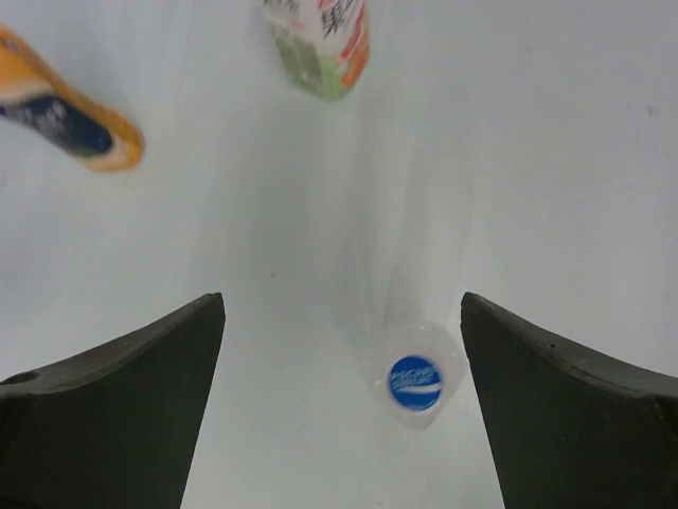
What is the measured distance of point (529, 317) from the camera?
0.390m

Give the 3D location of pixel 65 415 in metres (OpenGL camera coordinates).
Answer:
(-0.046, -0.026, -0.067)

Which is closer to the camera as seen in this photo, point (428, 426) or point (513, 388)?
point (513, 388)

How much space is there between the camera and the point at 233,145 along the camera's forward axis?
0.446 metres

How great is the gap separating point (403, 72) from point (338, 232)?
186 mm

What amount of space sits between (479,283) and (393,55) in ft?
0.848

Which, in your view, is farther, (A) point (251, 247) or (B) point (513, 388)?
(A) point (251, 247)

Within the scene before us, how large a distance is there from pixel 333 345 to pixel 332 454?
0.101 m

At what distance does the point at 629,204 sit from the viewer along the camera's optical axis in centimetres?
39.6

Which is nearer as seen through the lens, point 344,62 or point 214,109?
point 344,62

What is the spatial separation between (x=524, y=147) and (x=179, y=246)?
369 mm

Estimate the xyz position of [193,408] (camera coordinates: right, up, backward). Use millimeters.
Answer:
(-45, -45, -122)

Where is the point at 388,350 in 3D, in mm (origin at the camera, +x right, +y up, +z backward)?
(43, -89, -398)

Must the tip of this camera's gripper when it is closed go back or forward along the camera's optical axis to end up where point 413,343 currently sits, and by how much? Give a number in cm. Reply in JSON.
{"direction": "forward", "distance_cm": 24.7}

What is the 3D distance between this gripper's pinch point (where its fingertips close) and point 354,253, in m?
0.267

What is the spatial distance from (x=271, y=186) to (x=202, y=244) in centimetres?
9.4

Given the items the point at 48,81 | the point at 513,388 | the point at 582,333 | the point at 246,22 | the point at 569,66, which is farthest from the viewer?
the point at 246,22

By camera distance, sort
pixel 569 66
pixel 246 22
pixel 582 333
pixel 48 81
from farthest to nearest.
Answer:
pixel 246 22
pixel 569 66
pixel 582 333
pixel 48 81

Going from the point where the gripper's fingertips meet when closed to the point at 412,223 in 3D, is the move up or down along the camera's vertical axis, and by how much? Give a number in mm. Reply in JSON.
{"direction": "up", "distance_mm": 51}

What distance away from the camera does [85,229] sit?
44.9cm

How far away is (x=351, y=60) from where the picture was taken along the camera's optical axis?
39.6 cm

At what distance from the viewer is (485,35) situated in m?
0.437

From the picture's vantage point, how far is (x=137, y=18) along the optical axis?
19.05 inches

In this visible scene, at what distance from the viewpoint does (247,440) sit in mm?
399

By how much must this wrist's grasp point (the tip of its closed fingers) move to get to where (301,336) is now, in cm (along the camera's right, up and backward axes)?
(-4.0, -6.1, -25.9)

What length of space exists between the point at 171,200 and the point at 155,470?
1.277 ft

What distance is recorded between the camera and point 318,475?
38.7 cm
